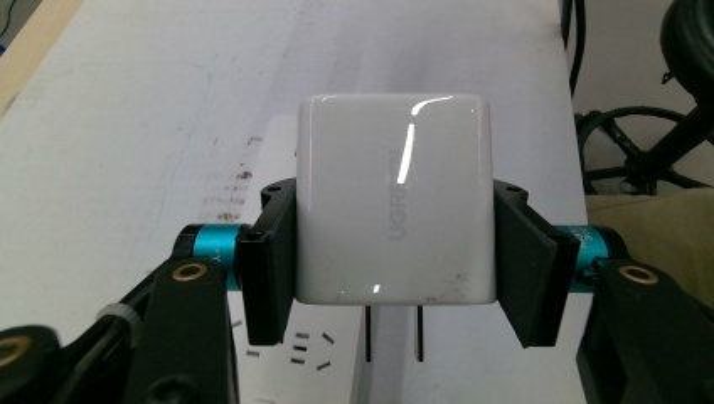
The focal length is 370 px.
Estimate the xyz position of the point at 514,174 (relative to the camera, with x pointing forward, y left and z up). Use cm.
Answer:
(25.5, -11.0, 2.0)

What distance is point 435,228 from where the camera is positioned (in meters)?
0.080

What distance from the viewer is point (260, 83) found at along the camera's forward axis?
1.058ft

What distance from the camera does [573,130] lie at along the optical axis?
10.41 inches

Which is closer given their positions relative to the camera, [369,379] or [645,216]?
[369,379]

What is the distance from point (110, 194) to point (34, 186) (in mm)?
75

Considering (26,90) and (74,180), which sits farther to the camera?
(26,90)

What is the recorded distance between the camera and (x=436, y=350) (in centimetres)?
21.3

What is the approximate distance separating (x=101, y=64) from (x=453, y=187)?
41.7 cm

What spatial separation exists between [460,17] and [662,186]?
797mm

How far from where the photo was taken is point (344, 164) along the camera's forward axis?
0.079 metres

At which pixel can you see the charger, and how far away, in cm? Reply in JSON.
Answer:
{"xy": [396, 209], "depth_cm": 7.8}

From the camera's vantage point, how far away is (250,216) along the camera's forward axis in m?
0.238

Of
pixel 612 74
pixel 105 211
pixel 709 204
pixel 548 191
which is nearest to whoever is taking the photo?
pixel 548 191

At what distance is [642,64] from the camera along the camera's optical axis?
1019mm

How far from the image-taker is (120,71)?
0.354m

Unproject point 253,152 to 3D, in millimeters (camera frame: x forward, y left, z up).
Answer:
(291, 83, 40)

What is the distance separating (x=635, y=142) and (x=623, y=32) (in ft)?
1.309

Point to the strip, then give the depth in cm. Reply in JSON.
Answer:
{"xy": [310, 379], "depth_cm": 18.8}
